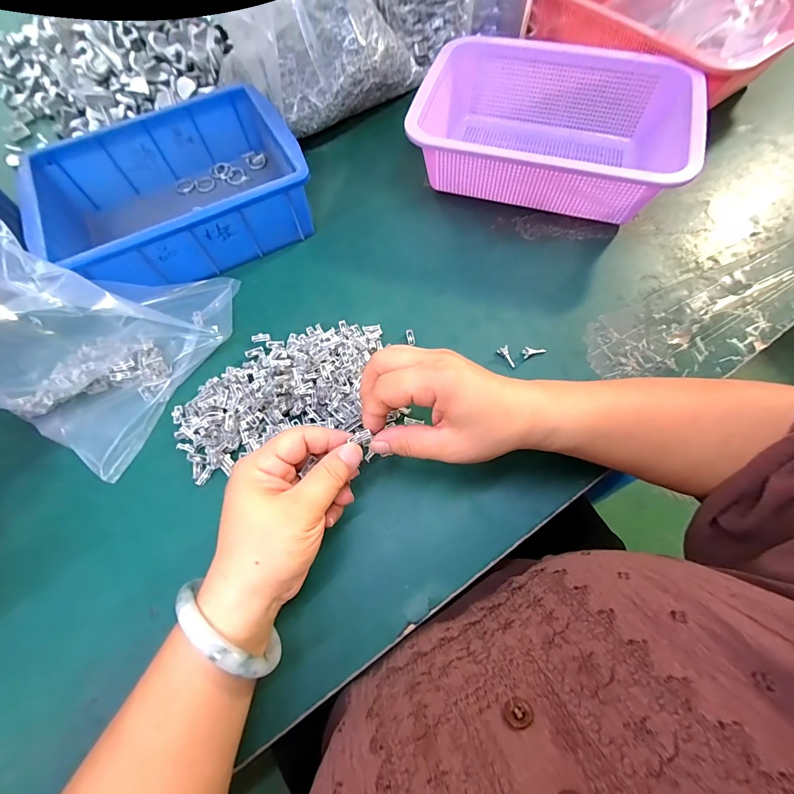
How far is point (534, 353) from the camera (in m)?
0.322
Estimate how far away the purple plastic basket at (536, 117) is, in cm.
39.0
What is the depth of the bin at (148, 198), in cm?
37.2
